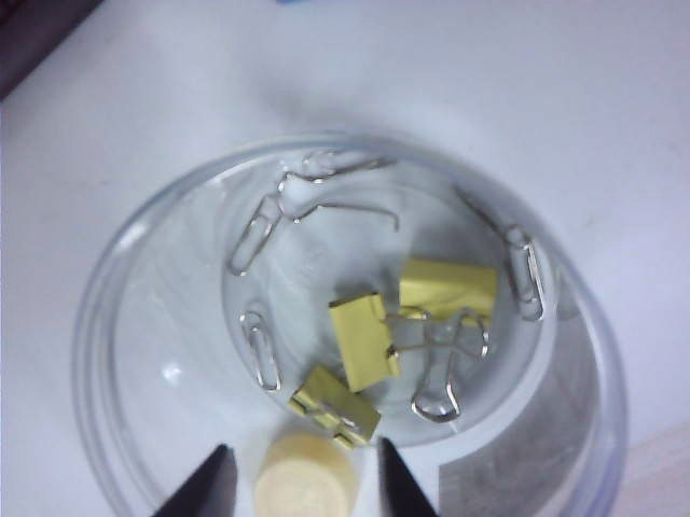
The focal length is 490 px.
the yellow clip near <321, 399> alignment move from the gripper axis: left by 0.001 meters; down by 0.028 meters
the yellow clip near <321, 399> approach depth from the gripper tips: 0.043 meters
